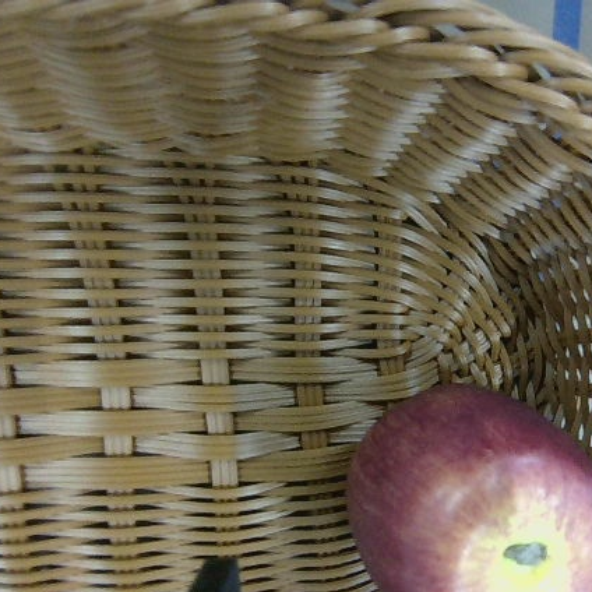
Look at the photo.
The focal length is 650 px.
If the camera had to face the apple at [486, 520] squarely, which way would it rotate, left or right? right
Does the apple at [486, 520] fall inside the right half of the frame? yes
